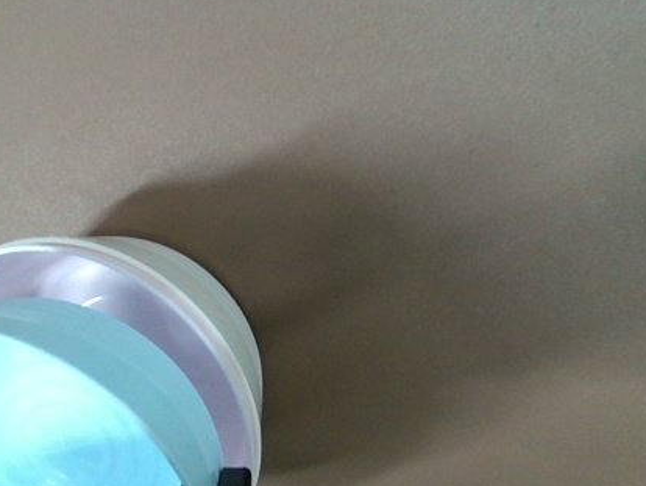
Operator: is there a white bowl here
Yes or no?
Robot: Yes
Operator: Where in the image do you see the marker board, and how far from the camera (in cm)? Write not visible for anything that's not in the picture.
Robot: not visible
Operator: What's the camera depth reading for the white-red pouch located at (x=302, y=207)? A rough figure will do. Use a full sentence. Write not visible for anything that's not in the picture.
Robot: not visible
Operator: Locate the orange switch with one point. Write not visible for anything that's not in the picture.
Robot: not visible
